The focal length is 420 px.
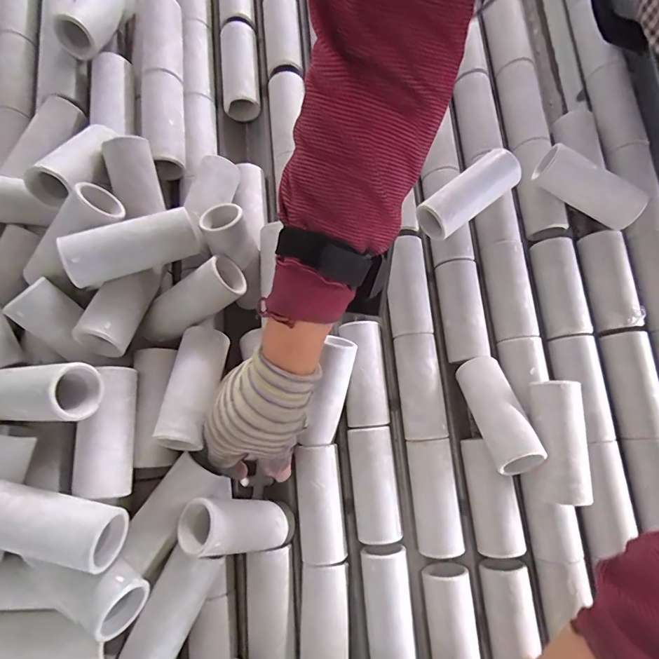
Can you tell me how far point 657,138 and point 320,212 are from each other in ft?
1.40

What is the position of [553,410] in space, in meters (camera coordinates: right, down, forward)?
(0.188, 0.068, 0.352)

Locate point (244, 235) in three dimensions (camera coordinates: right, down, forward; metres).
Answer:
(-0.075, -0.083, 0.369)

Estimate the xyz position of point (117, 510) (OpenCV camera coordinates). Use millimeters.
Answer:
(-148, 126, 293)

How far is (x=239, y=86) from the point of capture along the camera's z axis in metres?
0.46

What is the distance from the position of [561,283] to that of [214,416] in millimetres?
355

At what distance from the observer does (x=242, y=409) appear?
12.14 inches

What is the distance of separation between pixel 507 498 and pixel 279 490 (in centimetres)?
21.0

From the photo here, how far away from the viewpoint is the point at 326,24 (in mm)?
227

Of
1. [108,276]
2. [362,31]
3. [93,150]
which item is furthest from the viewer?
[93,150]

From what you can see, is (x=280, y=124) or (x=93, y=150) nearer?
(x=93, y=150)

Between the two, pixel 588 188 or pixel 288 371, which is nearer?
pixel 288 371

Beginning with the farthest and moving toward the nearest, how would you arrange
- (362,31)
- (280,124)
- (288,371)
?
1. (280,124)
2. (288,371)
3. (362,31)

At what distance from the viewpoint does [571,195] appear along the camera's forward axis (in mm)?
407

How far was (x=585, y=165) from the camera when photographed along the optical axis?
0.39 m

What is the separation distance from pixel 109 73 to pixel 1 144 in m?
0.15

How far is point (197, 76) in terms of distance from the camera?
467mm

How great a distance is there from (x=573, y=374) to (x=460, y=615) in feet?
0.78

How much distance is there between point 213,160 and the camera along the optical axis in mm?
407

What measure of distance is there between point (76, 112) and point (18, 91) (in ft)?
0.34

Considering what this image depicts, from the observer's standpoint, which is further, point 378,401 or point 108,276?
point 378,401

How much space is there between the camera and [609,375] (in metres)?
0.41

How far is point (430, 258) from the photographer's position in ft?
1.44
